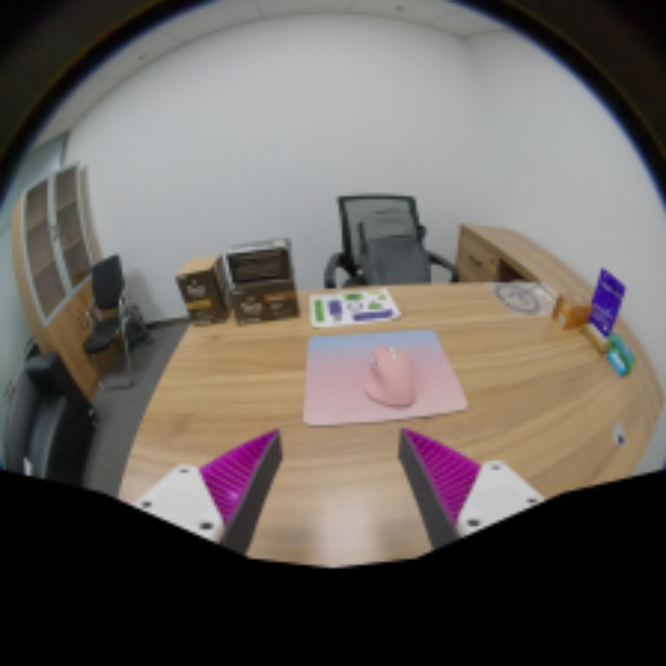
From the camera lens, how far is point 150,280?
1734mm

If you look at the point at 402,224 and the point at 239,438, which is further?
the point at 402,224

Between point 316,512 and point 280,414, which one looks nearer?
point 316,512

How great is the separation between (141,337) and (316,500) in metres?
2.280

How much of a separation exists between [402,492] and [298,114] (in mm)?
1847

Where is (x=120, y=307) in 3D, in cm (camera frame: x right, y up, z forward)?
(-152.8, 17.6, 137.8)

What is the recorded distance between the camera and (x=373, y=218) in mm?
1179

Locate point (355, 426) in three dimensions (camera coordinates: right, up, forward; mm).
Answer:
(32, -137, 361)

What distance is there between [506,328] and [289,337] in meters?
0.503

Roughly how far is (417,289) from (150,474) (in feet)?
2.416

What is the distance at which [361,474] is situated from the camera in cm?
30.0

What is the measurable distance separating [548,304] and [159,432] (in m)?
1.020

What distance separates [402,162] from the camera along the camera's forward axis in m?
1.418

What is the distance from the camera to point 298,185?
1.494 m

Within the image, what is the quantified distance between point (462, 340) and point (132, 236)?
225.8cm

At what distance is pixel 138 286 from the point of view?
1.741 metres

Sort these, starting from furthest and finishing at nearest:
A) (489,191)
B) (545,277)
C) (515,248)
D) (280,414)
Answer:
(489,191) > (515,248) > (545,277) > (280,414)

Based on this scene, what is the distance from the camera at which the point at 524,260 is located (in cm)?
87.4

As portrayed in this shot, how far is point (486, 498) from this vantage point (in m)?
0.068

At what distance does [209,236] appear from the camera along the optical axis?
1.619 metres

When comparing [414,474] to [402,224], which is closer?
[414,474]

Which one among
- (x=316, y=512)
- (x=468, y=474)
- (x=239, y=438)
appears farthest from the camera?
(x=239, y=438)

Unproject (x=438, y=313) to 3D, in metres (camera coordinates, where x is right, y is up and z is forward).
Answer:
(0.247, 0.044, 0.578)
